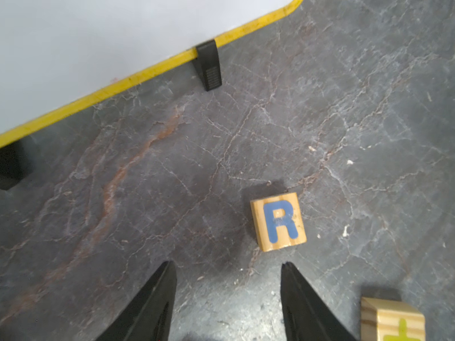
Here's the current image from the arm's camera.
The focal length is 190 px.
**Question:** To drag a cursor across this photo from the yellow plus near x=402, y=327 to the block near x=275, y=211, which way would you move the mouse, left or right?
**Answer:** Left.

**Question:** With x counting up from the image's left edge, would assigning the block near x=275, y=211's x to the yellow plus near x=402, y=327 by mistake give an x that is too large or too small?
**Answer:** Too small.

